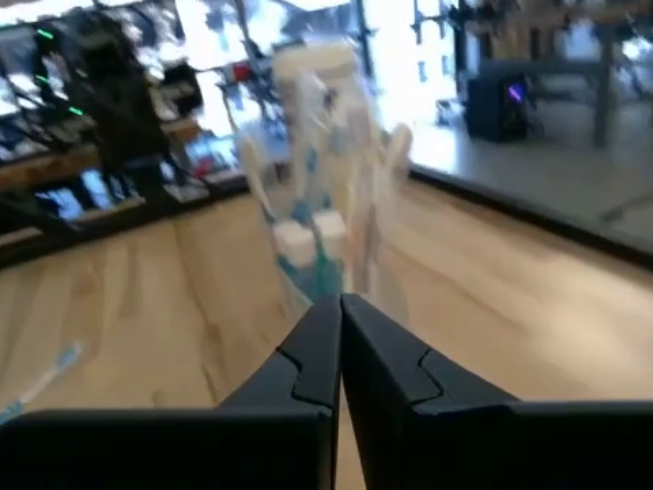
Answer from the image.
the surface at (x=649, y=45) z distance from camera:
297 centimetres
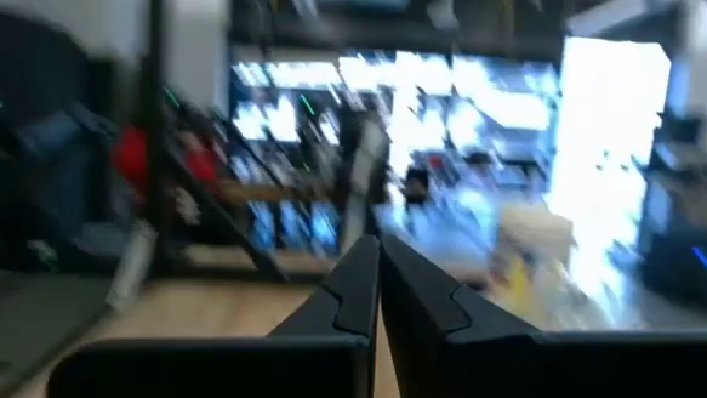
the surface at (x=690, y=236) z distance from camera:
268 centimetres
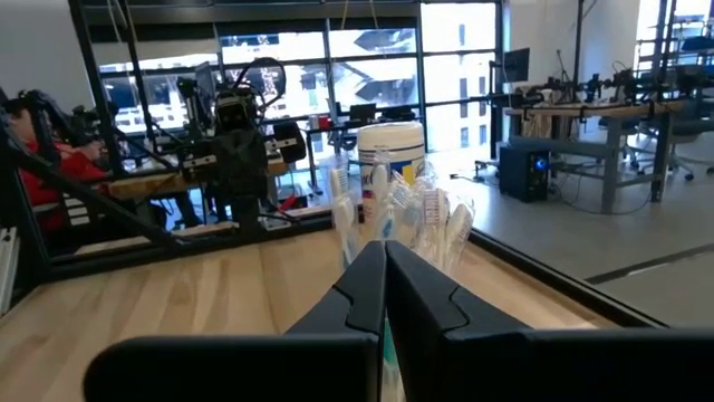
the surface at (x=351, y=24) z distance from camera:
451 centimetres
